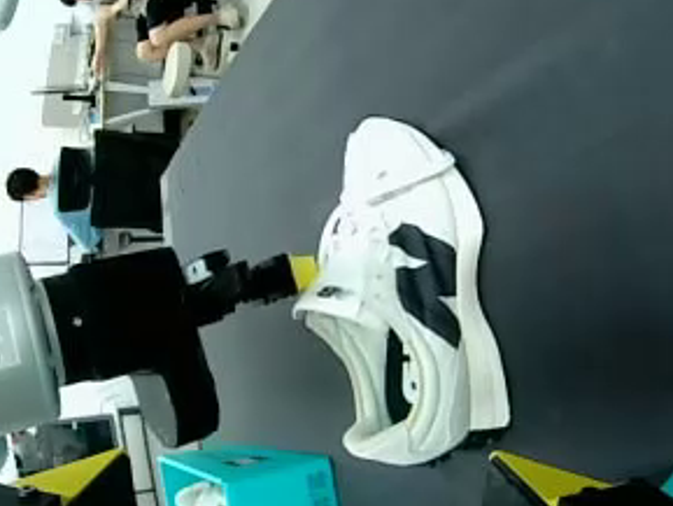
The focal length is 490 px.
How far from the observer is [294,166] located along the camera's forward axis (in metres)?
0.632

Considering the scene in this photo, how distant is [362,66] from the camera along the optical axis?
1.665 feet

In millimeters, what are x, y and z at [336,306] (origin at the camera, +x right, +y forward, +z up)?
(0, 341, -37)

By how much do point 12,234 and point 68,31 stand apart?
1.805m

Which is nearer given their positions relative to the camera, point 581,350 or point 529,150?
point 581,350

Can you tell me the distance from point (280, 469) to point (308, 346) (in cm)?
15.7

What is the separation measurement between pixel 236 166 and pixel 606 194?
0.620 metres

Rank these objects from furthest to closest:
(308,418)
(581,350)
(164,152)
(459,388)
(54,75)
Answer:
(54,75)
(164,152)
(308,418)
(459,388)
(581,350)

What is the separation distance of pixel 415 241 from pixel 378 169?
0.230 feet

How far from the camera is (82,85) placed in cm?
322.4

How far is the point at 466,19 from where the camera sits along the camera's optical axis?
381 mm

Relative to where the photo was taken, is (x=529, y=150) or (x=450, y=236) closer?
(x=529, y=150)

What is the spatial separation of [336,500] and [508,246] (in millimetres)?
384

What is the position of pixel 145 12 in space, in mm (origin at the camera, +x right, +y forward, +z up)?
(-1154, 2620, 1499)

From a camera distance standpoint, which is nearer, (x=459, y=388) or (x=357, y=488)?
(x=459, y=388)

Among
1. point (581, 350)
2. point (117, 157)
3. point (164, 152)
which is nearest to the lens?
point (581, 350)

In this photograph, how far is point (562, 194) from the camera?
1.042ft

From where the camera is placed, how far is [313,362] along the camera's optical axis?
59.8 centimetres

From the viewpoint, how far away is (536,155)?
33.5 cm

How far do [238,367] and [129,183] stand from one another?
1.561m

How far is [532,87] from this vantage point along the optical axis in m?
0.333

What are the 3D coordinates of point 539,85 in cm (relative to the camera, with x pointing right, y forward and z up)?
(15.1, 32.8, 12.5)

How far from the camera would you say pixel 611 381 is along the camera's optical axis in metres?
0.282
